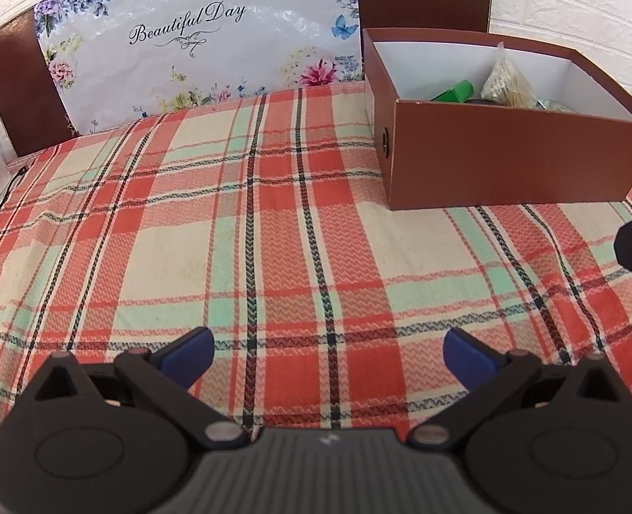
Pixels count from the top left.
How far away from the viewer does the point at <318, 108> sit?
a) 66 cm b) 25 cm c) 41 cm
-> c) 41 cm
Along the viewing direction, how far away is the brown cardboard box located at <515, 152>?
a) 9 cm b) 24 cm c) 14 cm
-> b) 24 cm
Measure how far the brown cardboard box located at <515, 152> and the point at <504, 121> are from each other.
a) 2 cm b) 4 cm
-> b) 4 cm
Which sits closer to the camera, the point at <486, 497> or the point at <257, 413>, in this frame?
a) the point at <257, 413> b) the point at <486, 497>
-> b) the point at <486, 497>
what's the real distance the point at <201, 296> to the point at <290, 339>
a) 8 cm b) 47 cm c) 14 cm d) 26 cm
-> a) 8 cm
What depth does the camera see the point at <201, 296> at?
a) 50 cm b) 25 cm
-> b) 25 cm
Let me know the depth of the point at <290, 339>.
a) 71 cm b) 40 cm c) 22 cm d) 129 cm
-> c) 22 cm
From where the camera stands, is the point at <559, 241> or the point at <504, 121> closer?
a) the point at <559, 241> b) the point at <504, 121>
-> b) the point at <504, 121>
